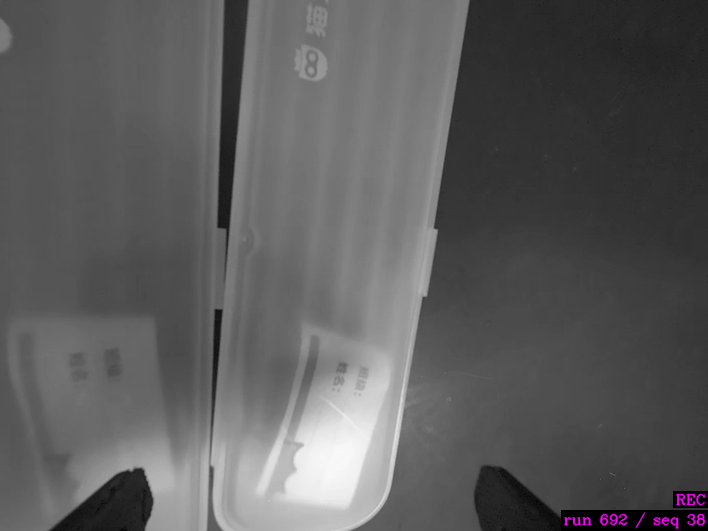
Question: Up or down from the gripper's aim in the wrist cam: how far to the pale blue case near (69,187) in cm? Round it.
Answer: 6 up

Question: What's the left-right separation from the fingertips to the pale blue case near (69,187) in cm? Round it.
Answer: 7 to the left

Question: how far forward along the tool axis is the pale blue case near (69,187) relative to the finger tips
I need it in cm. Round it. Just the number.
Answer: 3

